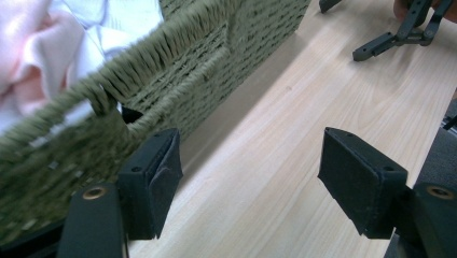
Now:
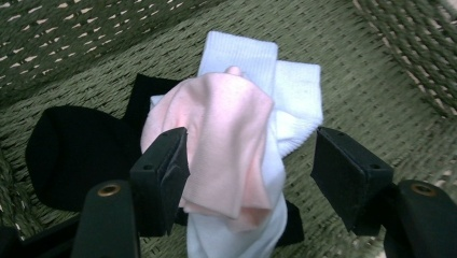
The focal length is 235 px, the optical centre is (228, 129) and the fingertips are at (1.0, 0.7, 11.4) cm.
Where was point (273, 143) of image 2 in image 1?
[96, 53]
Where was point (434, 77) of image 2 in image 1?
out of view
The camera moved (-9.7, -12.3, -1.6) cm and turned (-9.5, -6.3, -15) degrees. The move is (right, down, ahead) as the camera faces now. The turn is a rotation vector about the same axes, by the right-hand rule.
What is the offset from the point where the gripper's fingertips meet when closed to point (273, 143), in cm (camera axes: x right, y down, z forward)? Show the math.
Same point in image 1: (96, 53)
Lens distortion: small
Corrected for the turn = (96, 53) rotated by (9.5, 6.3, 15) degrees = (148, -18)
Shift in y = -18 − 143 = -161 px
Pixels from centre = -18 − 129 = -147 px
Depth = (focal length × move down − pixels from centre × move ahead) ÷ shift = (235 × (-12.3) − (-147) × (-1.6)) ÷ (-161) = (-2890.5 − 235.2) ÷ (-161) = -3125.7 ÷ (-161) = 19.4 cm
Right of the camera = (x − centre x) × depth ÷ focal length = (273 − 228) × 19.4 ÷ 235 = 3.7 cm
Down from the camera = (y − centre y) × depth ÷ focal length = (143 − 129) × 19.4 ÷ 235 = 1.2 cm
From the fingertips = (right, down, depth) − fingertips = (3.7, 1.2, 19.4) − (1.0, 0.7, 11.4) = (2.7, 0.5, 8.0) cm
Between the fingers? no
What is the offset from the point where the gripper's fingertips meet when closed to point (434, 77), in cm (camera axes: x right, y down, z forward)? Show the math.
Same point in image 1: out of view, so can't triangulate
Depth by eye ≈ 23.9 cm
Right of the camera ≈ 21.2 cm
Down from the camera ≈ -5.3 cm
From the fingertips = (right, down, depth) − fingertips = (21.2, -5.3, 23.9) − (1.0, 0.7, 11.4) = (20.2, -6.0, 12.5) cm
Between the fingers? no
